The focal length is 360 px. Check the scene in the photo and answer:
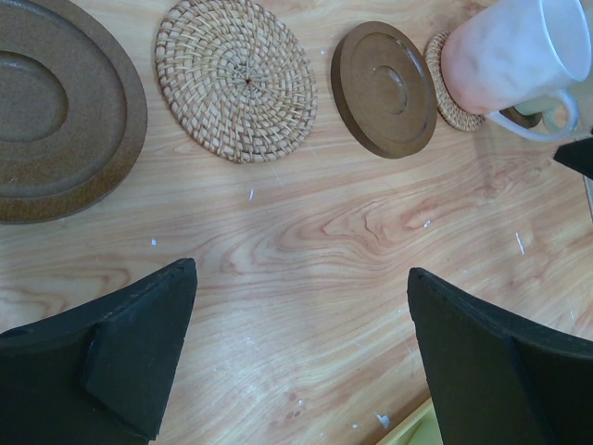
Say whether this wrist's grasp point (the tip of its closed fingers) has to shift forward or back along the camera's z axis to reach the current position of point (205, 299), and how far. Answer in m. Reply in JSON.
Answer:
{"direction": "forward", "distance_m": 0.053}

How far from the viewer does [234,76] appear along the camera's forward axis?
0.219 m

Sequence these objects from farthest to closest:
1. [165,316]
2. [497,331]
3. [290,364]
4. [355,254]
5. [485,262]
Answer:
[485,262]
[355,254]
[290,364]
[165,316]
[497,331]

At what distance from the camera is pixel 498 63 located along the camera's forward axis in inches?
11.35

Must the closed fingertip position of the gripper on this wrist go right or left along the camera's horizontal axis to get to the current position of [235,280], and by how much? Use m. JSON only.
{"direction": "left", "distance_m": 0.038}

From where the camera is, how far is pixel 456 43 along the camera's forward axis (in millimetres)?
320

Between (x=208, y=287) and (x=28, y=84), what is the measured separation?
128 millimetres

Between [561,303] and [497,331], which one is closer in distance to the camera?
[497,331]

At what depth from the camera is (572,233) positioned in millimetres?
470

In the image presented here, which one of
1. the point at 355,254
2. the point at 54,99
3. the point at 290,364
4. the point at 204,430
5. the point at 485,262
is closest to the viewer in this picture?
the point at 54,99

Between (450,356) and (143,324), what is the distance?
89mm

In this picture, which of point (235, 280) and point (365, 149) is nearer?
point (235, 280)

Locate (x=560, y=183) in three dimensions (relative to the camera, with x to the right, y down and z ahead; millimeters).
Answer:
(334, -55, 463)

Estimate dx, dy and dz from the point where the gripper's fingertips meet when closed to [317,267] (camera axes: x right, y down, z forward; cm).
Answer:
(1.1, 1.0, 9.6)

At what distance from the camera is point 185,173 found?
0.203 metres

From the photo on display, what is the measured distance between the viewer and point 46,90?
16.5 centimetres

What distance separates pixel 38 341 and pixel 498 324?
9.7cm

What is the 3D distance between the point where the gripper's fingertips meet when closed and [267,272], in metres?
0.079

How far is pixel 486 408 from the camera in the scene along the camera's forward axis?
8.4 centimetres

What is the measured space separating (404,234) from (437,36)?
20.1cm

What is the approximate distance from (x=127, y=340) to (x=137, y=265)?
0.332 ft

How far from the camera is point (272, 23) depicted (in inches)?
9.40

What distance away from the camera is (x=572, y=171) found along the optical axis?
1.604 feet

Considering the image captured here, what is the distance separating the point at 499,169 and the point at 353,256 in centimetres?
23.0

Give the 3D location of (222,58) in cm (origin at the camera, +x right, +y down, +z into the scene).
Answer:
(-4.8, -10.0, 21.6)

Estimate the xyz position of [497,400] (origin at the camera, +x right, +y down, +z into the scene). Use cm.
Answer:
(4.4, 3.9, 8.0)
